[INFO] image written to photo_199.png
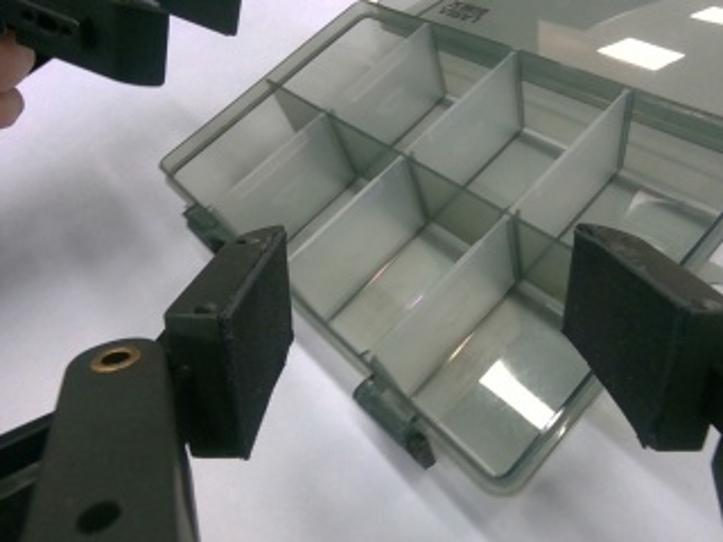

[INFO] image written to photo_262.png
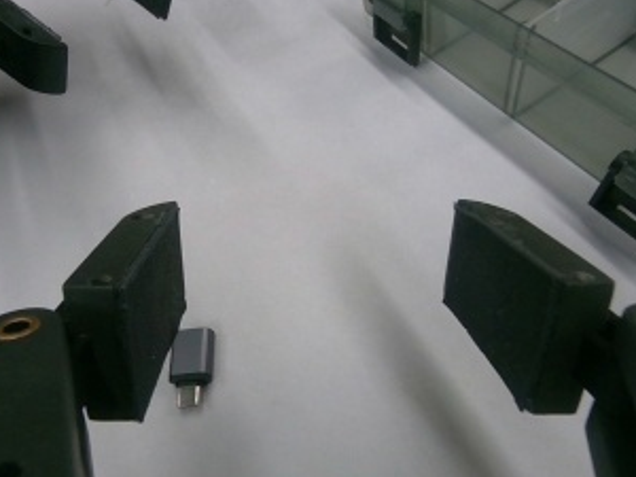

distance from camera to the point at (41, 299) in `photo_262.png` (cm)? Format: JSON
{"estimate_cm": 18.7}
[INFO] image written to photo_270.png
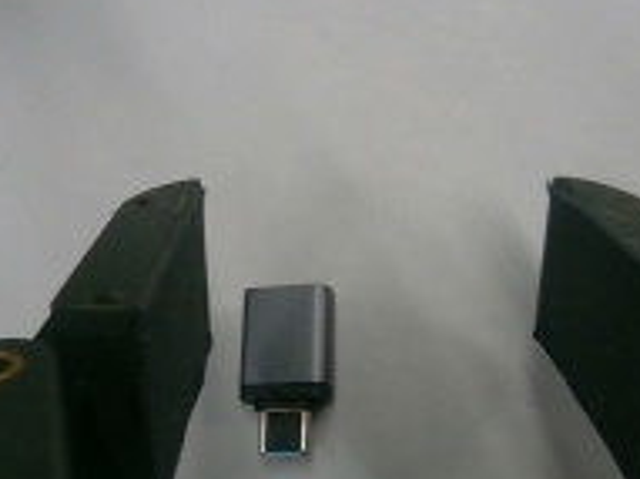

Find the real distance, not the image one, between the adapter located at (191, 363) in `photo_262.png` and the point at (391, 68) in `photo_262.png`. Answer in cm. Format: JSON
{"estimate_cm": 15.0}
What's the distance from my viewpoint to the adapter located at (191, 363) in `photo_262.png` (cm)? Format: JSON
{"estimate_cm": 15.2}
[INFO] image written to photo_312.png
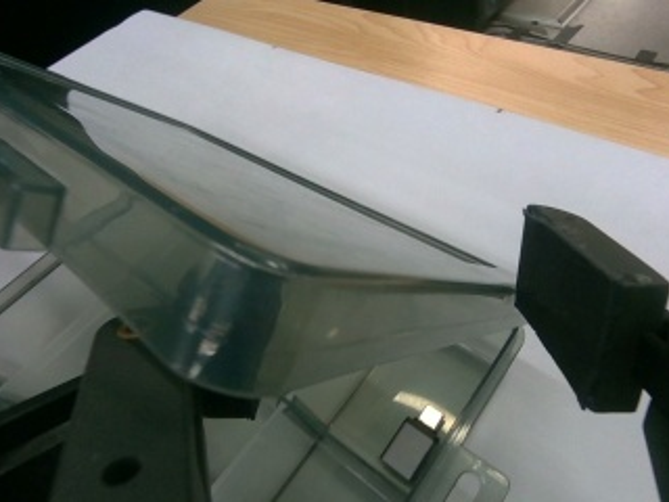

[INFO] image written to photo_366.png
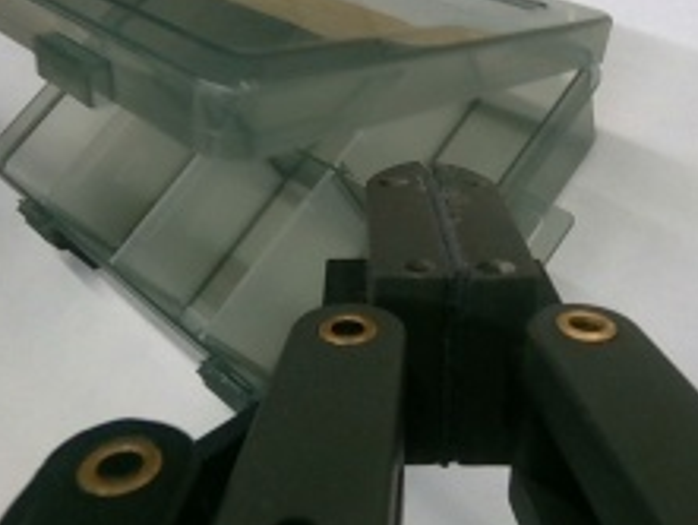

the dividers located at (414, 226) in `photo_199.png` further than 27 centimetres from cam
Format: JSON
{"estimate": false}
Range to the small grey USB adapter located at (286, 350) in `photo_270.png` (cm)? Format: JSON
{"estimate_cm": 11.3}
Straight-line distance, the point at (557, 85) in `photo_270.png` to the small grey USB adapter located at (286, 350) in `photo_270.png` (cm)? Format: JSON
{"estimate_cm": 6.6}
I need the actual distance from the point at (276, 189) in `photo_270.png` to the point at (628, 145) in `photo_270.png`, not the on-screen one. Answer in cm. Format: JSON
{"estimate_cm": 6.1}
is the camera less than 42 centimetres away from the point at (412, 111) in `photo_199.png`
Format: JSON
{"estimate": true}
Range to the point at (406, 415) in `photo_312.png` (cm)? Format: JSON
{"estimate_cm": 17.4}
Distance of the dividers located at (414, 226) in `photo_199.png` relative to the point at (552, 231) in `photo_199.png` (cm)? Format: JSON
{"estimate_cm": 5.5}
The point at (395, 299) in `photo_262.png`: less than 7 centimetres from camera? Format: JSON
{"estimate": false}
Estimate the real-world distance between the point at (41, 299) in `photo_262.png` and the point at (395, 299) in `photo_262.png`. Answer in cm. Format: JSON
{"estimate_cm": 14.7}
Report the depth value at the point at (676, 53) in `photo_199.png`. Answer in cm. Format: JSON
{"estimate_cm": 21.4}
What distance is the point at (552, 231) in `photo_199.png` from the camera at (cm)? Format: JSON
{"estimate_cm": 17.8}
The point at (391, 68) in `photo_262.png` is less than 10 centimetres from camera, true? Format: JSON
{"estimate": false}
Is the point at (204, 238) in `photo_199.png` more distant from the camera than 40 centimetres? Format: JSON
{"estimate": false}
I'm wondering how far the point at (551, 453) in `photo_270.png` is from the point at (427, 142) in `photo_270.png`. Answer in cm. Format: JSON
{"estimate_cm": 5.6}
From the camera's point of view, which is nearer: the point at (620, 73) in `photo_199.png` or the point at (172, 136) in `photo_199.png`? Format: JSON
{"estimate": "point at (620, 73) in `photo_199.png`"}
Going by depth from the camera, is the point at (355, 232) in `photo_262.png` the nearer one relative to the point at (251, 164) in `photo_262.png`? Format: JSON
{"estimate": true}
